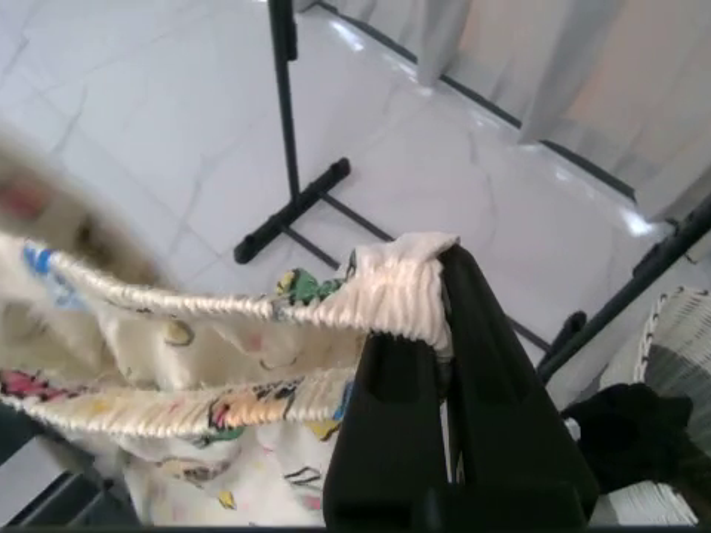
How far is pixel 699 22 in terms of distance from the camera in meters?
0.991

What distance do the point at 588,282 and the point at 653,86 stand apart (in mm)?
508

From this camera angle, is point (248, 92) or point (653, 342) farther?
point (248, 92)

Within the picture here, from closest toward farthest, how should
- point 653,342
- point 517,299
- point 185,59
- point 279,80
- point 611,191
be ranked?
1. point 653,342
2. point 279,80
3. point 517,299
4. point 611,191
5. point 185,59

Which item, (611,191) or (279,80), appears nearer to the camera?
(279,80)

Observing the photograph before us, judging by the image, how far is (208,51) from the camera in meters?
1.567

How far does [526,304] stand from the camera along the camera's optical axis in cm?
114.9

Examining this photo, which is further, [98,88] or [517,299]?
[98,88]

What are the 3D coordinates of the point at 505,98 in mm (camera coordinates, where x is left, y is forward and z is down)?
(-459, 1431, -512)

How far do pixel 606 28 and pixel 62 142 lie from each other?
143.9 centimetres

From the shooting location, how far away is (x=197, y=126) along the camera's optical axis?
140.1 cm

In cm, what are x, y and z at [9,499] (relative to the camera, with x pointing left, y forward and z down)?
(31.6, 45.7, 21.4)

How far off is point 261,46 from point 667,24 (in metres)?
1.166

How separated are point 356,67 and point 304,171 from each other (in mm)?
476

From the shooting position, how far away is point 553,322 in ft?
3.697

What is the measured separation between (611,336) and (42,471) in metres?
1.114

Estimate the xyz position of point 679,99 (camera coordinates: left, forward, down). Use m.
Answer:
(-0.786, 1.104, -0.405)

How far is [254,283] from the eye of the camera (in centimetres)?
114.7

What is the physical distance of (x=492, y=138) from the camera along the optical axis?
1.431 m

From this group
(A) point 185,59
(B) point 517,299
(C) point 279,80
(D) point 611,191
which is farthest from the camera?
(A) point 185,59

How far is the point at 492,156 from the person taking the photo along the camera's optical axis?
4.579 feet

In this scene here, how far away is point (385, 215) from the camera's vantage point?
1.272m

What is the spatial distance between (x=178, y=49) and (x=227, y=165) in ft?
1.718
